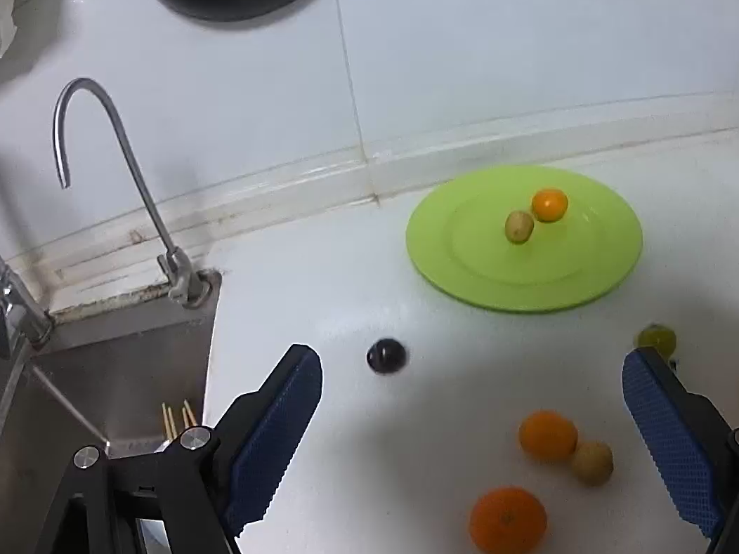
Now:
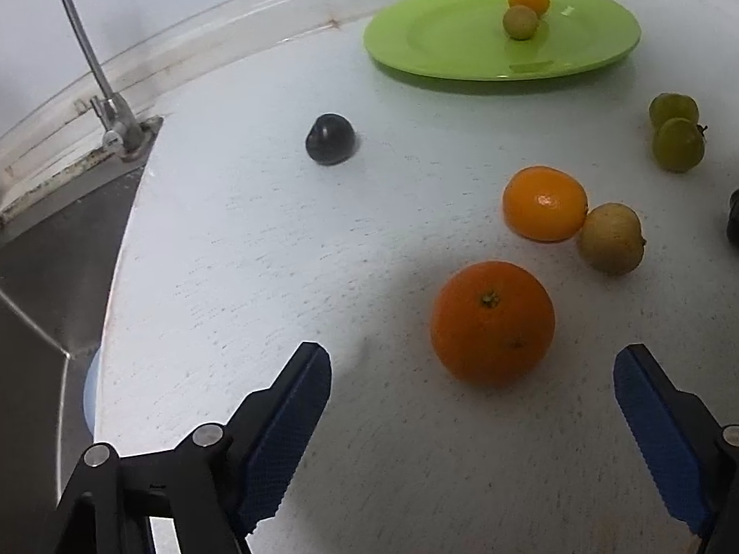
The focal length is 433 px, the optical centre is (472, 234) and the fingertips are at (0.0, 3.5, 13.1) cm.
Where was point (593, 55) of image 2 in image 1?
[600, 279]
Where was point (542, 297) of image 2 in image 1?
[541, 511]
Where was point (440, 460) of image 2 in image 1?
out of view
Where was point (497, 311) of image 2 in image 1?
[512, 525]
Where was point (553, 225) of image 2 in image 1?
[551, 454]
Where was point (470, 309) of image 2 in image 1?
[494, 523]
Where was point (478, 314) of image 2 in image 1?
[498, 527]
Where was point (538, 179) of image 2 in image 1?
[542, 421]
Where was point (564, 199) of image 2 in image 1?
[561, 434]
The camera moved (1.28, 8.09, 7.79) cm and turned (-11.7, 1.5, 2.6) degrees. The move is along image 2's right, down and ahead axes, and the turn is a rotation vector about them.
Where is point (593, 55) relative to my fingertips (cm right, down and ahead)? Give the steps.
Same point in image 1: (600, 279)
Lens distortion: too large to triangulate
Estimated depth ≈ 27.0 cm
Right of the camera ≈ 8.3 cm
Down from the camera ≈ -12.2 cm
From the fingertips = (right, down, depth) - fingertips = (8.3, -12.2, 27.0) - (0.0, 3.5, 13.1) = (8.3, -15.7, 13.9) cm
Is that point where the fingertips would close? no
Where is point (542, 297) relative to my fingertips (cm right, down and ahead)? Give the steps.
Same point in image 1: (541, 511)
Lens distortion: too large to triangulate
Estimated depth ≈ 13.6 cm
Right of the camera = (x - centre x) * depth / focal length = (542 - 472) * 13.6 / 433 = 2.2 cm
Down from the camera = (y - centre y) * depth / focal length = (297 - 234) * 13.6 / 433 = 2.0 cm
From the fingertips = (right, down, depth) - fingertips = (2.2, 2.0, 13.6) - (0.0, 3.5, 13.1) = (2.2, -1.5, 0.5) cm
Is that point where the fingertips would close? maybe
